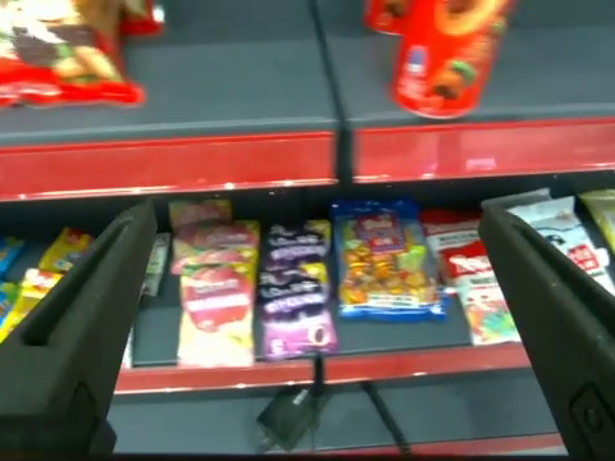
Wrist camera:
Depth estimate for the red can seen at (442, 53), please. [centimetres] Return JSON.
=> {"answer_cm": 28.1}
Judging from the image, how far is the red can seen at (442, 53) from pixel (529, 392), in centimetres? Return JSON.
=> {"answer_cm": 96.7}
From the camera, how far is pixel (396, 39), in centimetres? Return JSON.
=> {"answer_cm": 40.3}
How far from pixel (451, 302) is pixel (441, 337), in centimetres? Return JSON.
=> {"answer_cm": 6.4}
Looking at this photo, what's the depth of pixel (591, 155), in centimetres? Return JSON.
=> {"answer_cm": 33.1}
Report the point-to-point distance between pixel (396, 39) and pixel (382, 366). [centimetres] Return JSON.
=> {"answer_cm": 45.7}
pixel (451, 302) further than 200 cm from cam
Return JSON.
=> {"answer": false}
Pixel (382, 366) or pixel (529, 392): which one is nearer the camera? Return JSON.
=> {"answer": "pixel (382, 366)"}
